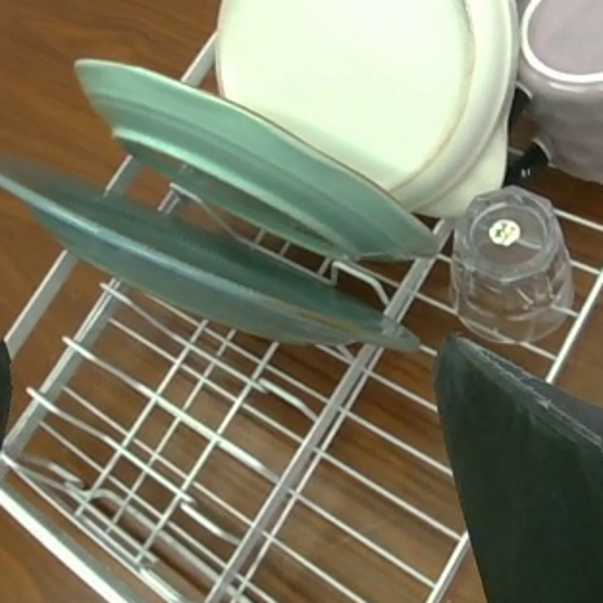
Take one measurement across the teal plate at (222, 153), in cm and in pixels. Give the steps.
Real size ≈ 17.6 cm
Edges: (79, 82), (425, 255)
Size in pixels = √((425 - 79)² + (255 - 82)²) = 387 px
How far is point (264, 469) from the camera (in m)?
0.45
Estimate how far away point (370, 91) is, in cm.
39.9
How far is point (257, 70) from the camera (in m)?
0.44
